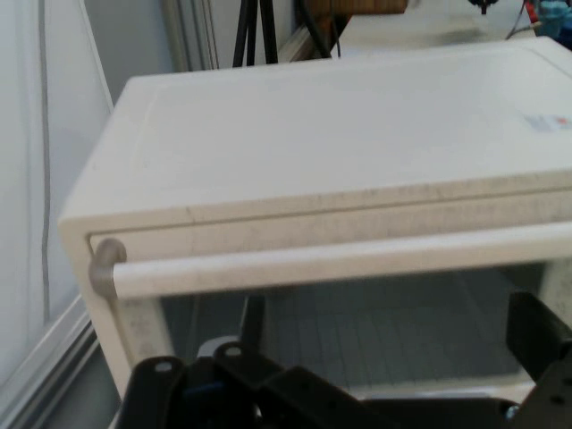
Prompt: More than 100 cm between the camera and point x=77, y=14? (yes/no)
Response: No

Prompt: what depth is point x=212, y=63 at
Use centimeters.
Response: I'd say 137.4 cm.

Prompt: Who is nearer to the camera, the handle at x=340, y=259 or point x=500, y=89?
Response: Pretty sure it's the handle at x=340, y=259.

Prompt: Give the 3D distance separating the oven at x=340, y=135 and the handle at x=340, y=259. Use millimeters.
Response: Best guess: 146 mm.

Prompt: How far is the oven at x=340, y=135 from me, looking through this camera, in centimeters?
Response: Looks like 46.7 cm.

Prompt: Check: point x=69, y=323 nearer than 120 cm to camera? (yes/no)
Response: Yes

